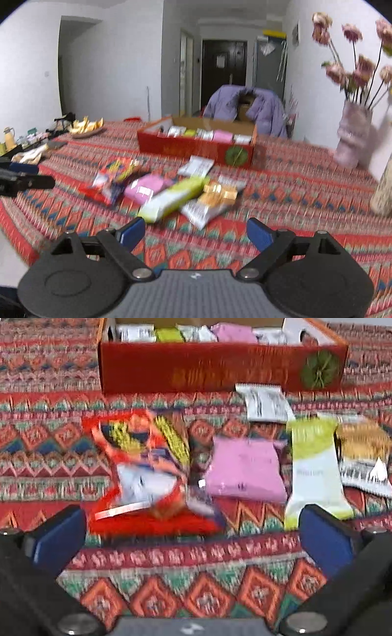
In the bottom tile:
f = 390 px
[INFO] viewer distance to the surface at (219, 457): 35.0 centimetres.
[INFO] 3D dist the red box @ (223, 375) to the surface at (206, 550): 25.9 centimetres.
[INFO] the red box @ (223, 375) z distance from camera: 46.9 centimetres.
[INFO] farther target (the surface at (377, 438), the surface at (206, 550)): The surface at (377, 438).
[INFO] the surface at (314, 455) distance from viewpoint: 35.2 centimetres.
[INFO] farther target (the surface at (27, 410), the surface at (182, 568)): The surface at (27, 410).
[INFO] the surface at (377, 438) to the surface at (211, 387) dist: 21.3 centimetres.
